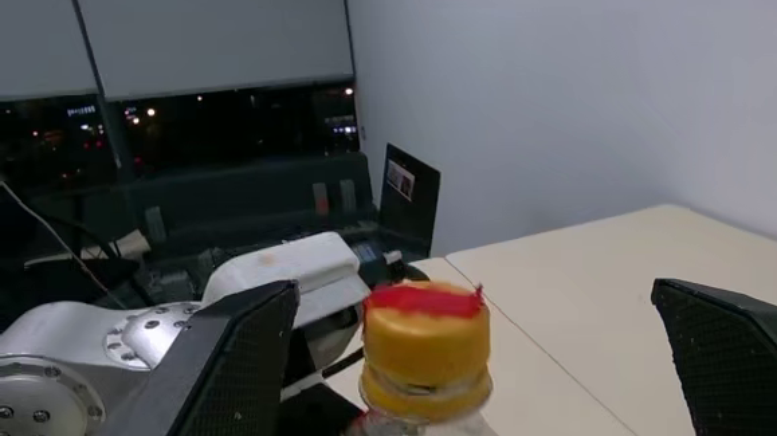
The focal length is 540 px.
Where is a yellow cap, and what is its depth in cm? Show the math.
Location: (424, 326)
Edge pixels: (365, 350), (489, 350)
Apparent size = 489 - 365 = 124 px
Real size ≈ 2.5 cm
Distance from the camera = focal length · real size / apparent size = 540 · 2.5 / 124 = 10.9 cm
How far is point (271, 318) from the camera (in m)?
0.089
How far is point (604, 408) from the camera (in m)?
0.416
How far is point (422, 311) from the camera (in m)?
0.104
